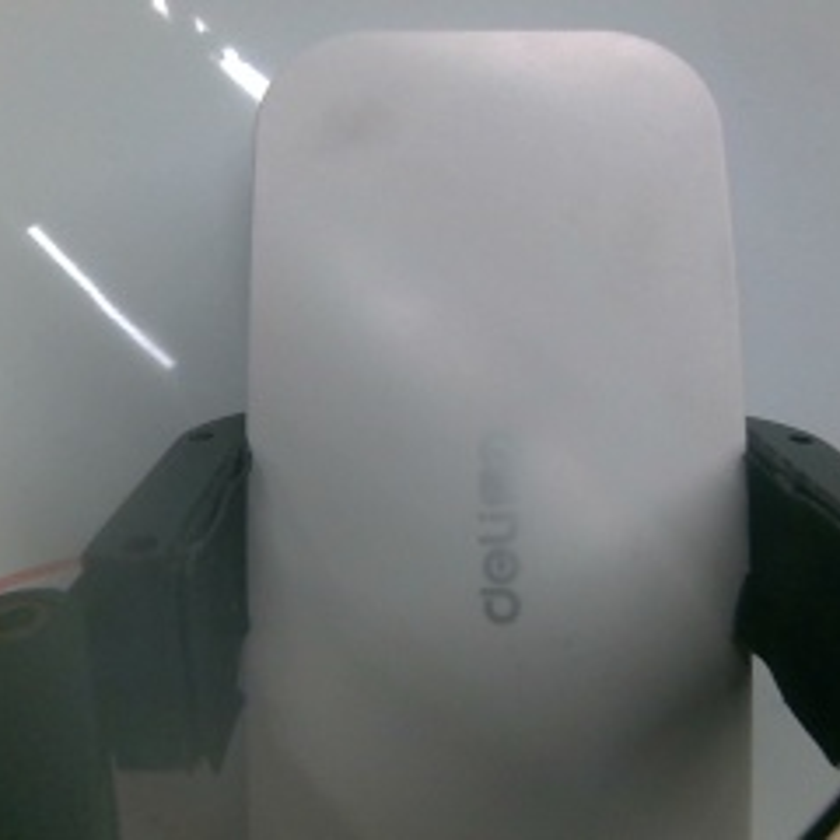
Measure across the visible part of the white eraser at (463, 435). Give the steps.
Physical span ≈ 5.9 cm
Edge pixels: (250, 435), (743, 435)
Apparent span = 743 − 250 = 493 px
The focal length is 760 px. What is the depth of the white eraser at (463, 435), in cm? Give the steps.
Distance = focal length × physical span ÷ apparent span = 760 × 5.9 ÷ 493 = 9.1 cm
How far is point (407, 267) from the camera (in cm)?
9.1
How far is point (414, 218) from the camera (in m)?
0.09
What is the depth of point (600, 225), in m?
0.09
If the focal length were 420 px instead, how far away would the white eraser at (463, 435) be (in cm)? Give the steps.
Distance = focal length × physical span ÷ apparent span = 420 × 5.9 ÷ 493 = 5.0 cm
